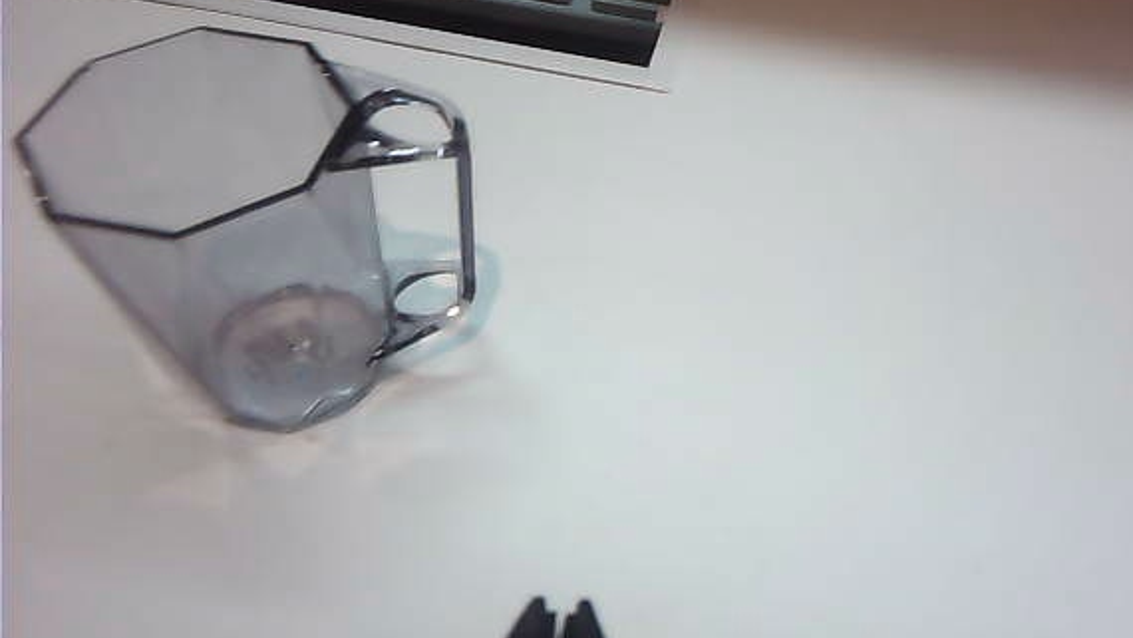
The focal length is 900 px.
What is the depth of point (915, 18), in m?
0.449
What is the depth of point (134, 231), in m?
0.209
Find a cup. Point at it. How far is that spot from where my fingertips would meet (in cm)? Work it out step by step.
Where the fingertips would meet: pixel (563, 637), depth: about 9.6 cm
Cup: pixel (251, 231), depth: about 21.8 cm
Forward = object depth - fingertip depth = 21.8 - 9.6 = 12.2 cm
Right of the fingertips: about -8.6 cm
Down from the fingertips: about -5.0 cm
Straight-line distance = sqrt(forward^2 + right^2 + down^2) = sqrt(12.2^2 + (-8.6)^2 + (-5.0)^2) = 15.7 cm
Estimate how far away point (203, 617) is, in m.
0.252
